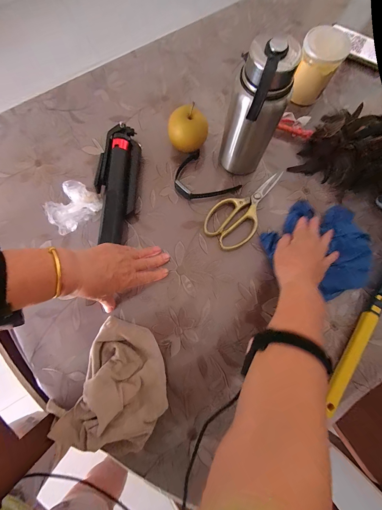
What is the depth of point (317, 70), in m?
0.43
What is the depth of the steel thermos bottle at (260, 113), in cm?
37.6
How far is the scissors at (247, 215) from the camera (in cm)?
45.3
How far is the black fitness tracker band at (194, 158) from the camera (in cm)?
45.8
